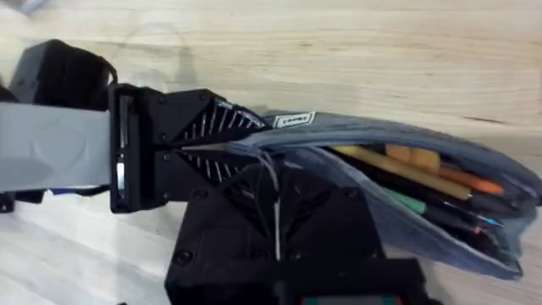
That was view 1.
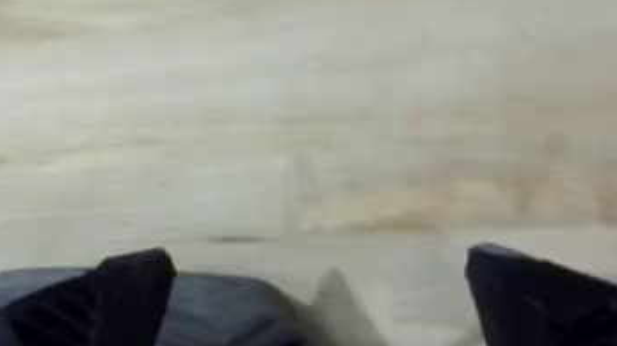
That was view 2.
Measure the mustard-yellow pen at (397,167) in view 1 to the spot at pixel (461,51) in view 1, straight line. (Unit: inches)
5

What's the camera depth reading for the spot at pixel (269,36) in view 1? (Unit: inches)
13

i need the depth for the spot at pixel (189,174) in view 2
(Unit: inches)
15

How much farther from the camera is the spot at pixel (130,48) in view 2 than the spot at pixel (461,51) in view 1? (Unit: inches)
6

